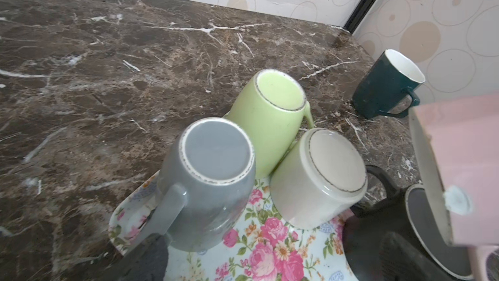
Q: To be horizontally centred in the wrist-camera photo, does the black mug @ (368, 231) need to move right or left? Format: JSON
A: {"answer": "left"}
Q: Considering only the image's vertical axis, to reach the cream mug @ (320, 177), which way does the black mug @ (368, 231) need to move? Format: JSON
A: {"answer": "up"}
